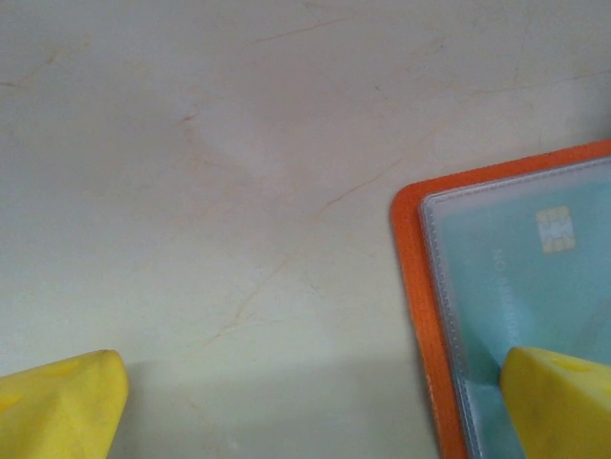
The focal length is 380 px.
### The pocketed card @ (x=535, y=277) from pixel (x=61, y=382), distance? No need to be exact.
112 mm

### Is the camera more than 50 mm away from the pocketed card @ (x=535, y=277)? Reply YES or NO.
YES

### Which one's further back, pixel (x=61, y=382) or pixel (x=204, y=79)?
pixel (x=204, y=79)

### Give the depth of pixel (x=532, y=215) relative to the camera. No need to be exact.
98 mm

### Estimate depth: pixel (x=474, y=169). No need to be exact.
100 mm

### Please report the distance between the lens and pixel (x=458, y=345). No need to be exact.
98 mm

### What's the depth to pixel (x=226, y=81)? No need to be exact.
102 mm

